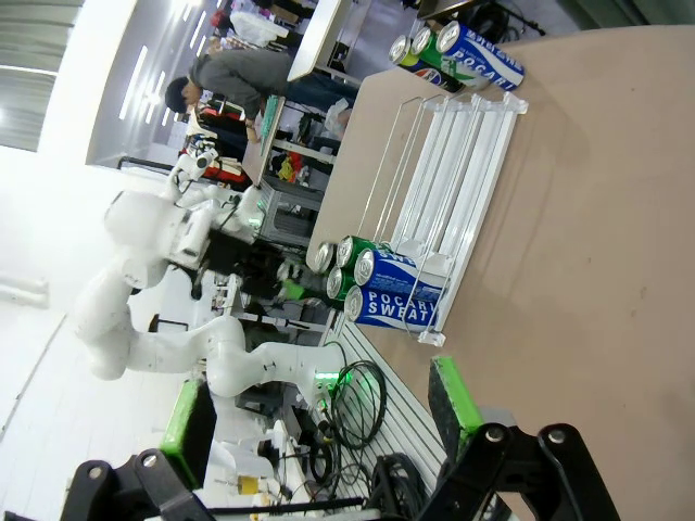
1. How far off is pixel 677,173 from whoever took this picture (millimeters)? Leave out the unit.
283
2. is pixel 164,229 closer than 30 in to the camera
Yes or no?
yes
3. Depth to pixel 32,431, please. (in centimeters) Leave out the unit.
203.2
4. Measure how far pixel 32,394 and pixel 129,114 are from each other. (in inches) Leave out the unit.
144.6
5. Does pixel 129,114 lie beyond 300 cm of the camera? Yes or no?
yes
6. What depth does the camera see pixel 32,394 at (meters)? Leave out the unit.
2.349
